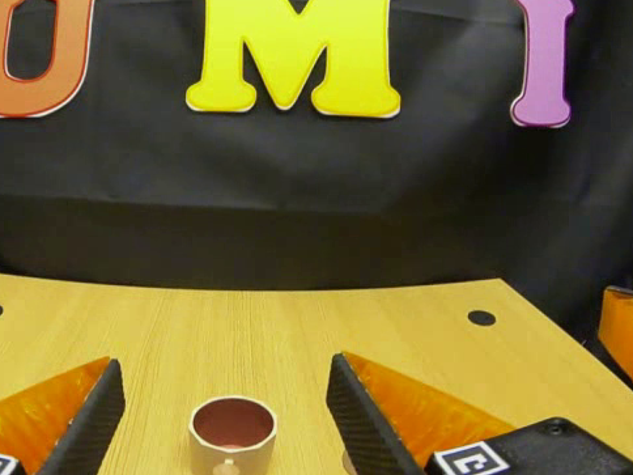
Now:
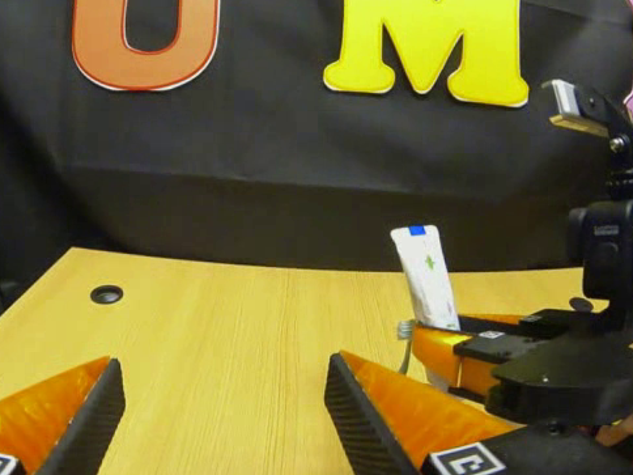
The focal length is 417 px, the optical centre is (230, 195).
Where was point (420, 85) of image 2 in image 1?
[282, 101]
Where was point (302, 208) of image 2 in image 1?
[169, 227]
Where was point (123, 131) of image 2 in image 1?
[3, 156]
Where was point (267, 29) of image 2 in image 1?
[135, 53]
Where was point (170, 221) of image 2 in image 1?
[48, 242]
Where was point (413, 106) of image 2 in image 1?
[277, 122]
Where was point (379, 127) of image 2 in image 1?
[243, 145]
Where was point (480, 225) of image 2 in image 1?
[352, 240]
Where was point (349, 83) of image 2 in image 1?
[211, 102]
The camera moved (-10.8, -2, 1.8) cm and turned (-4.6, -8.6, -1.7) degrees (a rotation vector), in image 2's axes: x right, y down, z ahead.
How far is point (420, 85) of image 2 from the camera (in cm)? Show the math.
In image 1: (282, 101)
Lens distortion: too large to triangulate
Depth by eye ≈ 55.8 cm
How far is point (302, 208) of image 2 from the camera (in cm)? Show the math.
In image 1: (169, 227)
Lens distortion: small
Corrected for the turn = (169, 227) rotated by (4.6, 8.6, 1.7) degrees = (232, 192)
Shift in x = 232 - 302 = -70 px
Pixels from centre = 232 - 230 = 2 px
Depth = (focal length * move right - pixels from centre * move ahead) / shift = (417 * (-10.8) - 2 * 1.8) / (-70) = (-4503.6 - 3.6) / (-70) = -4507.2 / (-70) = 64.4 cm
